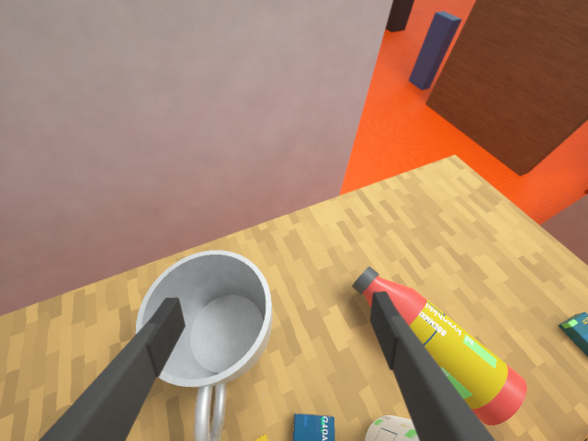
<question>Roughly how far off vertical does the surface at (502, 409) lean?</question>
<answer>50°.</answer>
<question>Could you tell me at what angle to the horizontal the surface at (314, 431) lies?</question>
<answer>0°.</answer>
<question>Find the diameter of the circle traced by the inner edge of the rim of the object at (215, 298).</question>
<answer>91 millimetres.</answer>
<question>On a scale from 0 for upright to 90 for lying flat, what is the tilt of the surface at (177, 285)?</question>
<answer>2°.</answer>
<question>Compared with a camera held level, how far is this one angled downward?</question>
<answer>56°.</answer>
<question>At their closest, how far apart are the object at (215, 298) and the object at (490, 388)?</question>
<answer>92 millimetres.</answer>
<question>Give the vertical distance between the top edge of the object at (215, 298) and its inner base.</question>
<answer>86 millimetres.</answer>
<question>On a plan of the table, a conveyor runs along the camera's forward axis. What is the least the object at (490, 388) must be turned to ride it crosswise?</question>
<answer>46°.</answer>
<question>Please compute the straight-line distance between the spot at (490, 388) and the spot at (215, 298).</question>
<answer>261 millimetres.</answer>
